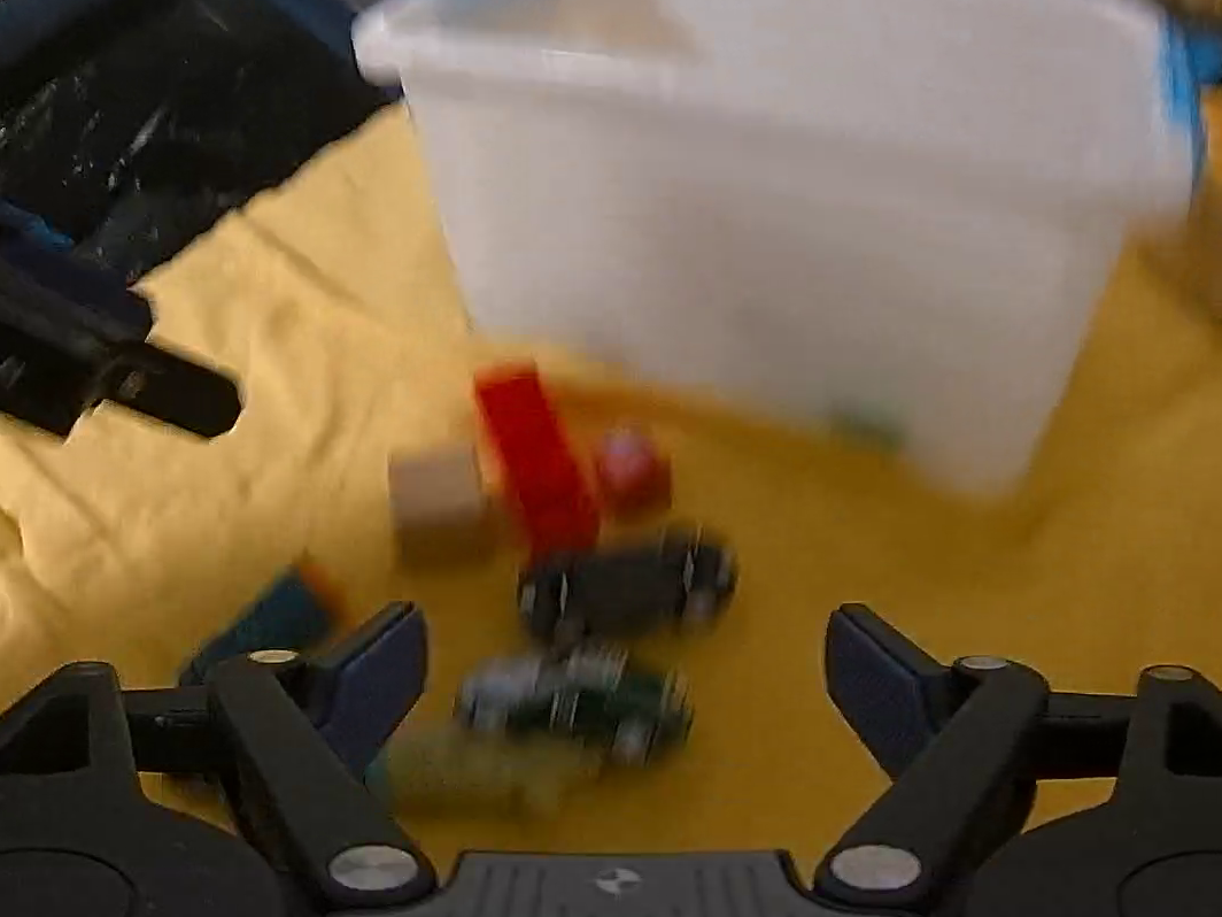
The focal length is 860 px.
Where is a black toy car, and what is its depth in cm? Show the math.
Pixel: (682, 576)
Edges: (518, 606), (735, 568)
Size in pixels = sqrt((735 - 518)**2 + (606 - 568)**2) = 220 px
Physical size ~ 6.7 cm
Distance from the camera = focal length * physical size / size in pixels = 860 * 6.7 / 220 = 26.2 cm
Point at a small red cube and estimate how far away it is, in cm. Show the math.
Pixel: (631, 467)
Edges: (625, 426), (640, 513)
Size in pixels = sqrt((640 - 625)**2 + (513 - 426)**2) = 88 px
Physical size ~ 3.0 cm
Distance from the camera = focal length * physical size / size in pixels = 860 * 3.0 / 88 = 29.3 cm
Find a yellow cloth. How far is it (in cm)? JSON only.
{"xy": [1180, 524], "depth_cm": 25.6}
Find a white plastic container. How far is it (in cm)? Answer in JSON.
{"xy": [803, 171], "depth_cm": 22.9}
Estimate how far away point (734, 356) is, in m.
0.297
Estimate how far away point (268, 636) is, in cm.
24.2
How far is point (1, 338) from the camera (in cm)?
13.6
